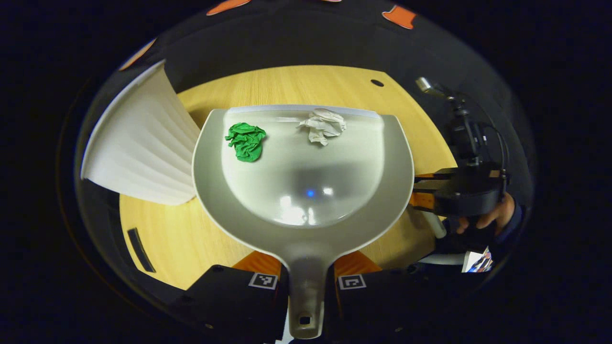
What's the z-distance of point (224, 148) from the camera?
Depth: 6.1 inches.

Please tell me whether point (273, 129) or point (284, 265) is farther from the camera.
Farther: point (273, 129)

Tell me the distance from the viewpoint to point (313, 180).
It's about 6.1 inches away.

